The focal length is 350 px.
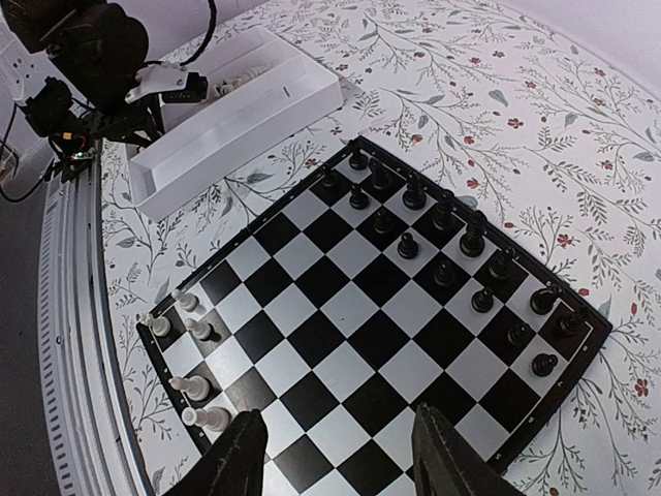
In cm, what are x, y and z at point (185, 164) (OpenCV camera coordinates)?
(-18.0, -9.9, 40.0)

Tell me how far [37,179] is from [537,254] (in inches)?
32.01

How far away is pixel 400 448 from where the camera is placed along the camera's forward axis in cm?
19.5

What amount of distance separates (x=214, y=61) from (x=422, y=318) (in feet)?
1.66

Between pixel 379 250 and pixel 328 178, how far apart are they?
0.279 ft

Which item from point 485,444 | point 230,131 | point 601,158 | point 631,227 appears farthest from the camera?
point 230,131

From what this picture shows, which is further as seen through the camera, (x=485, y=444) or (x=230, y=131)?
(x=230, y=131)

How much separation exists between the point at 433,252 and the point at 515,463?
16.6cm

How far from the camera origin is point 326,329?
24.6 cm

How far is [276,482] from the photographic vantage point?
7.83 inches

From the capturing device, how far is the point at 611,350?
19.9cm

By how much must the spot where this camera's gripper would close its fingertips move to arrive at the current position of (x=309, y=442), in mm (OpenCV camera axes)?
(-17, 78, 116)

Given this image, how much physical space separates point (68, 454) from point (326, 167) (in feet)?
1.30

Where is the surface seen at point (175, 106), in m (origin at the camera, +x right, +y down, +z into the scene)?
(-0.229, -0.202, 0.452)

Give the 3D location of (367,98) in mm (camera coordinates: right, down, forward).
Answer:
(41, -171, 385)

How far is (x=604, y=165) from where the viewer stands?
0.892 feet

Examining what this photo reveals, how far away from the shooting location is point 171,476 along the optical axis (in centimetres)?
22.6

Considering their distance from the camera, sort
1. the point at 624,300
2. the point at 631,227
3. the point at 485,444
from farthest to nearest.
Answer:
the point at 631,227 → the point at 624,300 → the point at 485,444

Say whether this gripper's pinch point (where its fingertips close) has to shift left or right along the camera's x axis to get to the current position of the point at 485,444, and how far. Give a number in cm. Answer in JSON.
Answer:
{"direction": "right", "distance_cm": 9.5}

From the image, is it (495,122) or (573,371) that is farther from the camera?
(495,122)

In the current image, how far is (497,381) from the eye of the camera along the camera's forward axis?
201mm

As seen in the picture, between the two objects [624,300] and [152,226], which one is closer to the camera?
[624,300]

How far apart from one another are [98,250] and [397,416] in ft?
1.27

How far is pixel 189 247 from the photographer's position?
33.5 centimetres

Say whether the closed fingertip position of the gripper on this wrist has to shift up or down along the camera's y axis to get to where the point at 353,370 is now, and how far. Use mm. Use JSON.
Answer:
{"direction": "down", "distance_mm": 32}

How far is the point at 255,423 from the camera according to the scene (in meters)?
0.09

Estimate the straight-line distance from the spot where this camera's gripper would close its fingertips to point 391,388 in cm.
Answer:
13.4
